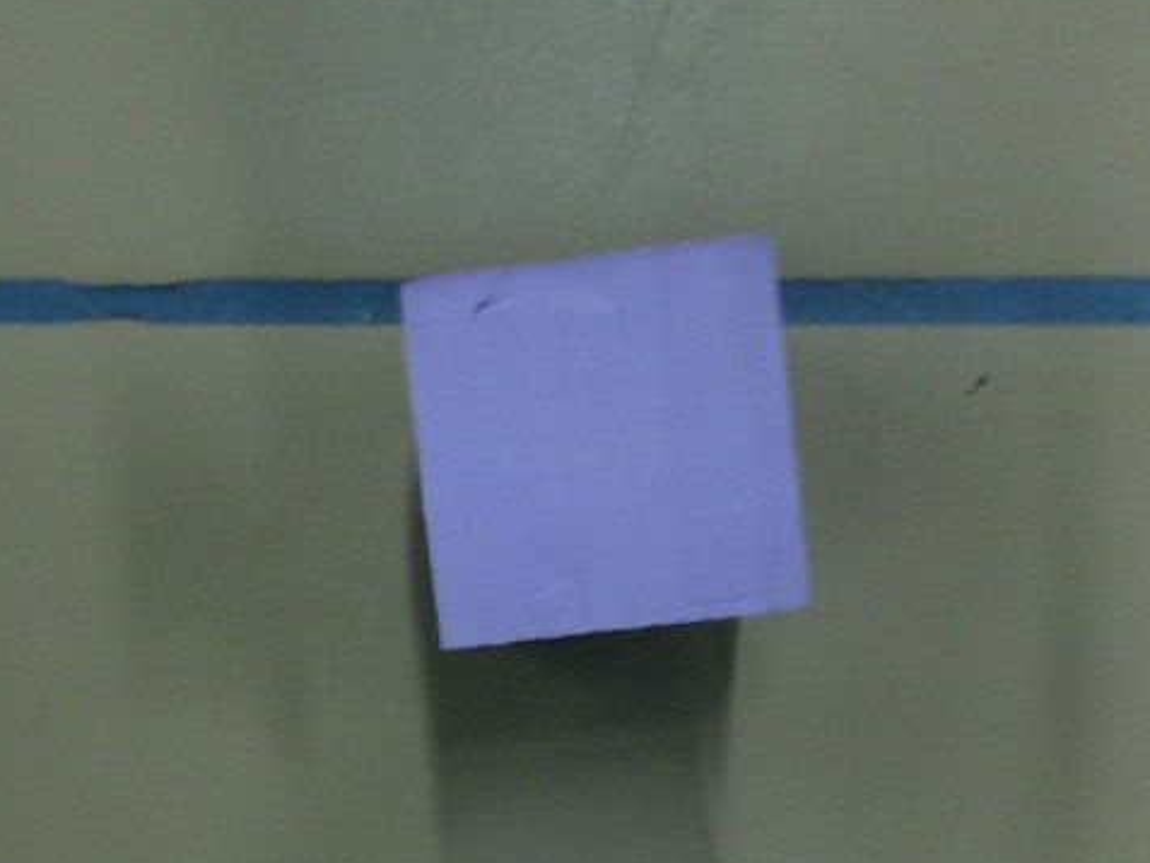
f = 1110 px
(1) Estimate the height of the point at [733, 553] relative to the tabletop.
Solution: It's 2.4 inches up.
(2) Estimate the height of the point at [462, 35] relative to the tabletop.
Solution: It's 0.0 inches up.
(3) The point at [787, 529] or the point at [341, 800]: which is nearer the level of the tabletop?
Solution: The point at [341, 800] is lower.
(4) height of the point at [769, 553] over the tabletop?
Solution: Its height is 2.3 inches.
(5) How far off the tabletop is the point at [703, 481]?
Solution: Its height is 2.4 inches.
